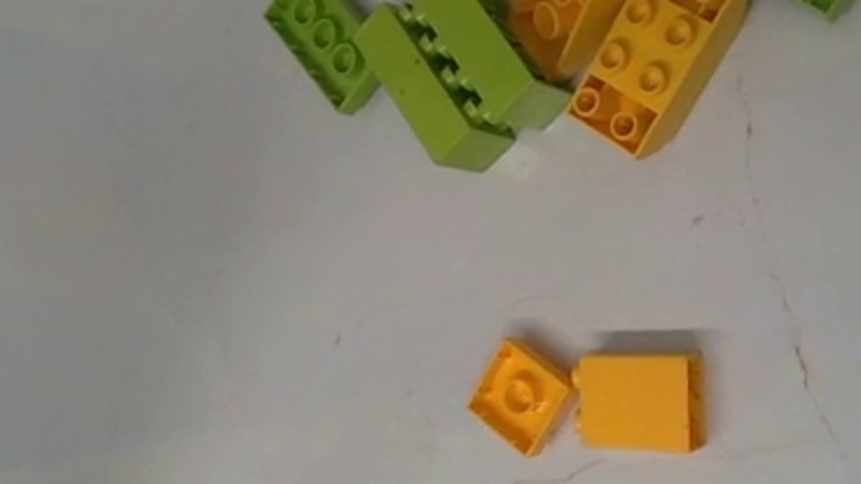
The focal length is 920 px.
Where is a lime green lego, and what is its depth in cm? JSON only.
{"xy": [441, 106], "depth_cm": 32.1}
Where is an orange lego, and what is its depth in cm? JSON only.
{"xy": [667, 40], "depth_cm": 28.8}
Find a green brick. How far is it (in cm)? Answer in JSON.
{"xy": [310, 12], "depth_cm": 38.4}
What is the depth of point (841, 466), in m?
0.28
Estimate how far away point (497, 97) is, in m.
0.31
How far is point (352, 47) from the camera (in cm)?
36.5
